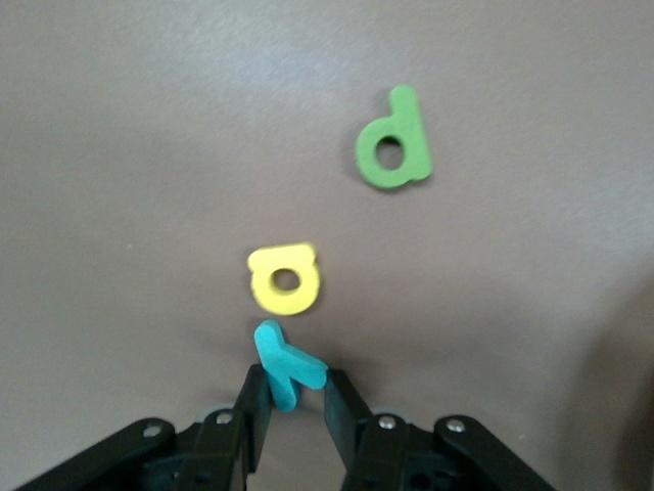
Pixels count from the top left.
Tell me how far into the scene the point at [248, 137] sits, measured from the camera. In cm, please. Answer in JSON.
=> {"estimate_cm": 14.7}
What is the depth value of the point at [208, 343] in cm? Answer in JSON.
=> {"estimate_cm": 15.8}
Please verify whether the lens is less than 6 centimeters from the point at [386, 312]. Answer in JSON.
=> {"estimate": false}
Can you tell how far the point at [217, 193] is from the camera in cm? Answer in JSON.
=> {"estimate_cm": 15.0}
